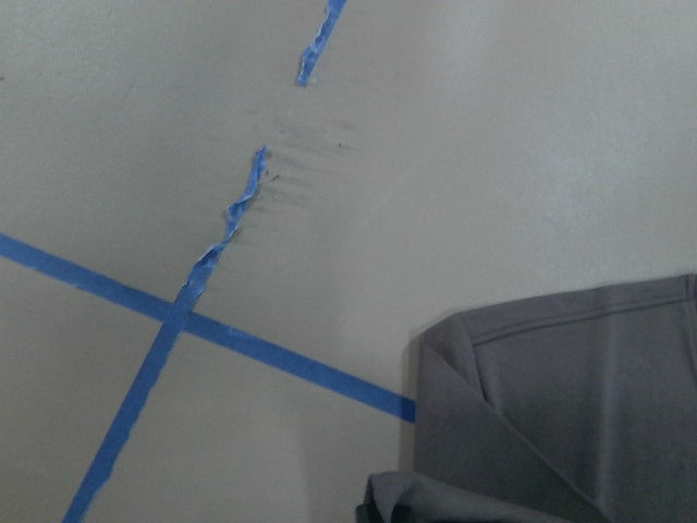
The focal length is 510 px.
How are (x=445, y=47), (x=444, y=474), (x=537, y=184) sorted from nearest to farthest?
1. (x=444, y=474)
2. (x=537, y=184)
3. (x=445, y=47)

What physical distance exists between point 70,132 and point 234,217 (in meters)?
0.098

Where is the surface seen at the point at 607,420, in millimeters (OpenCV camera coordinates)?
(127, 77, 250)

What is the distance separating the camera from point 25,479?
0.709 ft

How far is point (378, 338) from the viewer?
0.822 feet

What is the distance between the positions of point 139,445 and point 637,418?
9.36 inches

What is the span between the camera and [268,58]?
0.292 meters

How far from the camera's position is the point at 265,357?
0.242 m

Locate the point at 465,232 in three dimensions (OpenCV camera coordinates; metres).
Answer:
(0.063, -0.017, 0.273)

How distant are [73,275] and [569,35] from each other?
0.321m

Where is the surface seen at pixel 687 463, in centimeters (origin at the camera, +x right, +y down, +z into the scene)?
(16.6, 9.7, 24.6)

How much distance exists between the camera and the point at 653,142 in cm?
30.5

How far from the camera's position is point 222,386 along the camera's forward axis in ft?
0.774

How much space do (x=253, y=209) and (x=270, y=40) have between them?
0.351 ft

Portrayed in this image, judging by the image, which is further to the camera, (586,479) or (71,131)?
(71,131)

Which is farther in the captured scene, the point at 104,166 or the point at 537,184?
the point at 537,184

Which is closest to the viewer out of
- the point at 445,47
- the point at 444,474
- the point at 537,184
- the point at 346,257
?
the point at 444,474

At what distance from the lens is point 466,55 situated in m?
0.308

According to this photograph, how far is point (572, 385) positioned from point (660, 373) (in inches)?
1.92

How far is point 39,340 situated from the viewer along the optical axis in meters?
0.233

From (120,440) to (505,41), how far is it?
0.308 metres

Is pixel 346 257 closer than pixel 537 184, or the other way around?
pixel 346 257

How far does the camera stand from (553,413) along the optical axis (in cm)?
24.8
